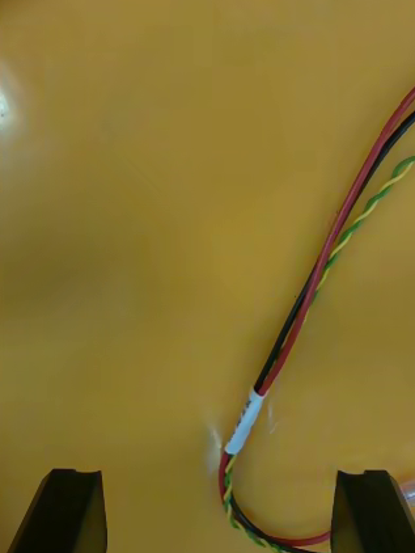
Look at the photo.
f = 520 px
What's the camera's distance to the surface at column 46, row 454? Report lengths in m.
0.172 m from the camera.

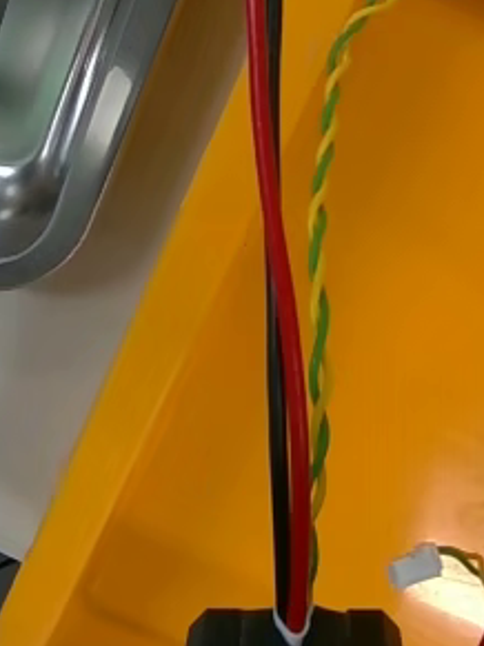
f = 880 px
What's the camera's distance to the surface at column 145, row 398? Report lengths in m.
0.231 m from the camera.

